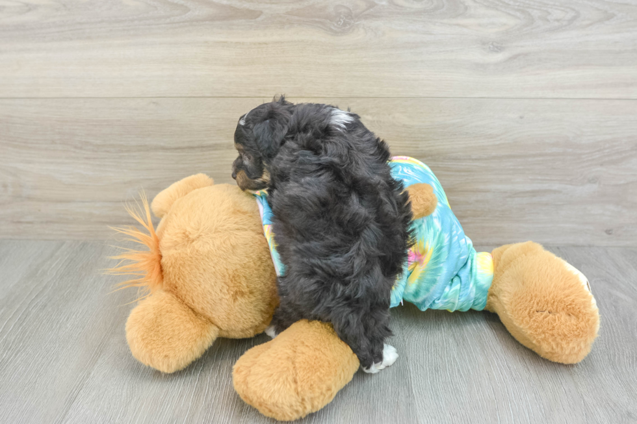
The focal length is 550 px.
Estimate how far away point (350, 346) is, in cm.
44.1
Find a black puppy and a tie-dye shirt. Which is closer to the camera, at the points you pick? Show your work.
Black puppy: at (329, 219), depth ≈ 41.9 cm
Tie-dye shirt: at (430, 251), depth ≈ 49.0 cm
Comparison: 41.9 < 49.0
Closer to the camera: black puppy
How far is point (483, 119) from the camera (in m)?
0.604
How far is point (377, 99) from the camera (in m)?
0.598
